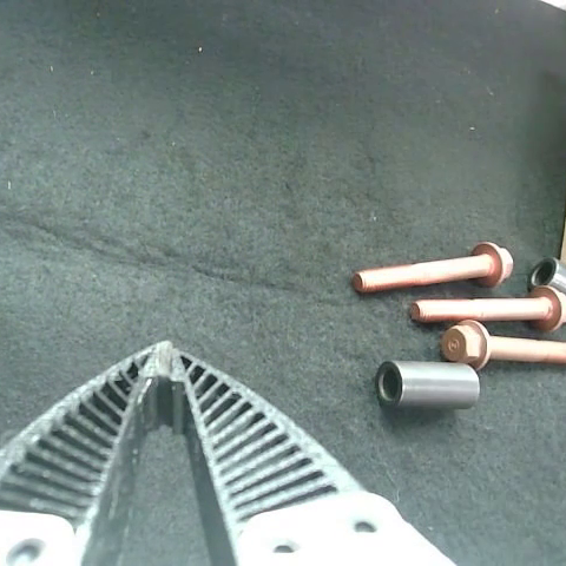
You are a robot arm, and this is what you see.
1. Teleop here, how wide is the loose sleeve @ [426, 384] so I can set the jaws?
0.016 metres
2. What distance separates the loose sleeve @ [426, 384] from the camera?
0.190 metres
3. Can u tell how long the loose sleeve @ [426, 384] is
0.036 metres
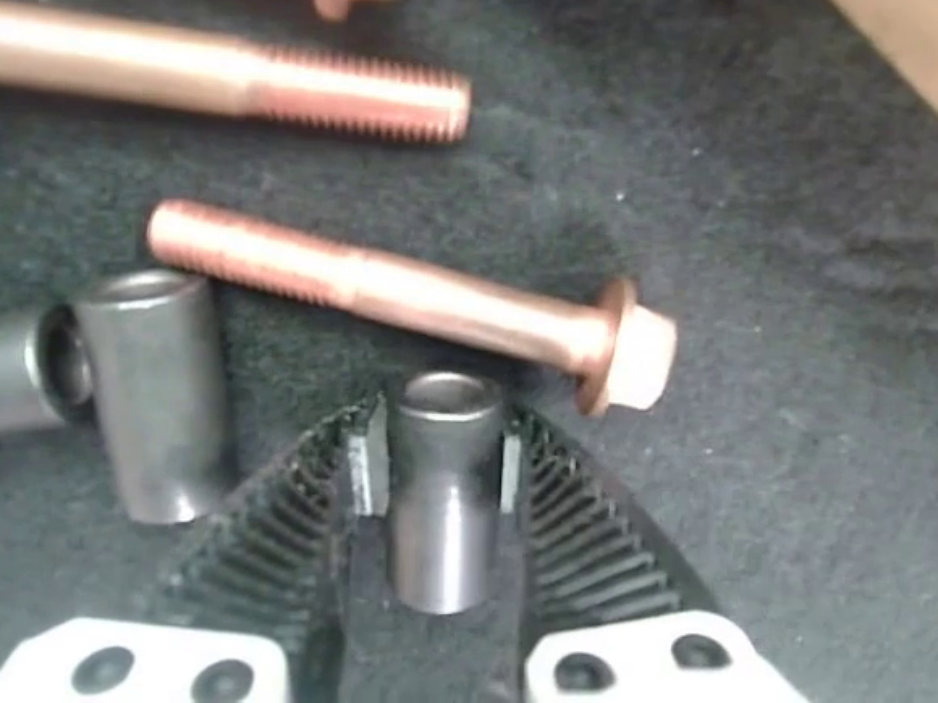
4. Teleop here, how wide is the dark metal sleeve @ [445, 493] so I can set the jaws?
0.018 metres
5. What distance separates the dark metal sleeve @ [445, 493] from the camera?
0.118 metres
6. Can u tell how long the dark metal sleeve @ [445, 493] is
0.043 metres
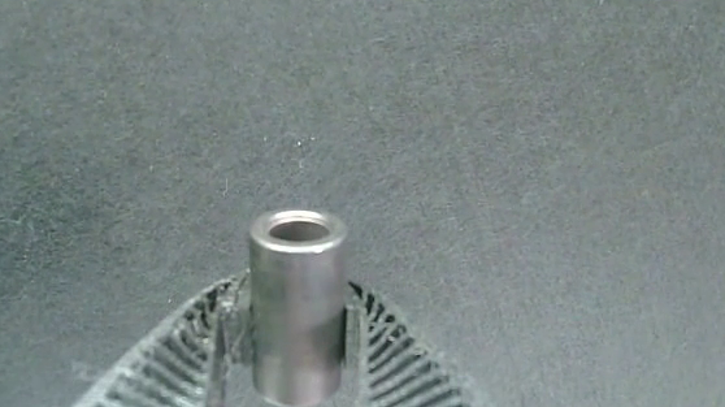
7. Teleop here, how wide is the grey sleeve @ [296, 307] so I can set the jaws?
0.020 metres
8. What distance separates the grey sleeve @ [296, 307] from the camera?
0.116 metres
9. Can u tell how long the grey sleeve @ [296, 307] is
0.041 metres
